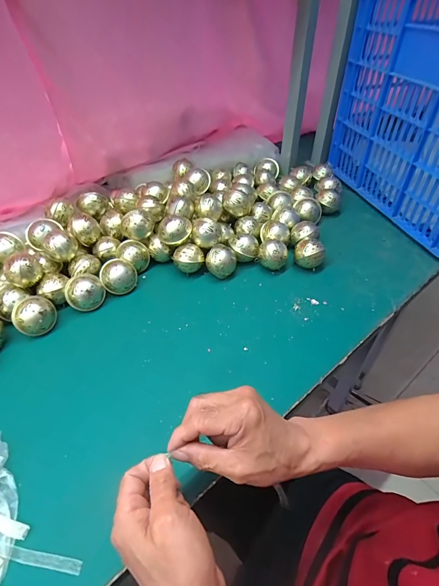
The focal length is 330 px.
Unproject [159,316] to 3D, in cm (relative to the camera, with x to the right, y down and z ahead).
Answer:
(-10.3, 4.1, 56.1)

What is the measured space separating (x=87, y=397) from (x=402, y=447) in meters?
0.400

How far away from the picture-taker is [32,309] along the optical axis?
20.77 inches

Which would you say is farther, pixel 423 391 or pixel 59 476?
pixel 423 391

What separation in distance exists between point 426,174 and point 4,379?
34.42 inches

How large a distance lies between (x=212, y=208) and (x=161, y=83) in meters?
1.094

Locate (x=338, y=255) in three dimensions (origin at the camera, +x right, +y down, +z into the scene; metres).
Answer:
(0.246, -0.077, 0.678)

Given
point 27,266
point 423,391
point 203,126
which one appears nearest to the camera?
point 27,266

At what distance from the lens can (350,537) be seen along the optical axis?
0.429 m

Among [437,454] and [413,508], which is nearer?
[437,454]

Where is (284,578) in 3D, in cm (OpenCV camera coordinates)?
(9.3, 41.2, 47.2)

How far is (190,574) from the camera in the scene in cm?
23.1

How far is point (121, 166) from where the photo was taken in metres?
0.876

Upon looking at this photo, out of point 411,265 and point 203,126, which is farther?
point 203,126

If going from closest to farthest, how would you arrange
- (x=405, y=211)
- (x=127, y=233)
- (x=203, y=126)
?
(x=127, y=233) < (x=405, y=211) < (x=203, y=126)

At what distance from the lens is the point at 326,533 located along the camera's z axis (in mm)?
475

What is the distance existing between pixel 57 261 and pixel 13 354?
181mm

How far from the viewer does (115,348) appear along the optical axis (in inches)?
20.32

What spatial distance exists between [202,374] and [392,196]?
2.292 ft

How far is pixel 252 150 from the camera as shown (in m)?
1.008

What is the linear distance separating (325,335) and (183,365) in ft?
0.757

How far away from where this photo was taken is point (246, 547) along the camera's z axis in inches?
19.70

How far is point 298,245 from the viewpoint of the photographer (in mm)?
627
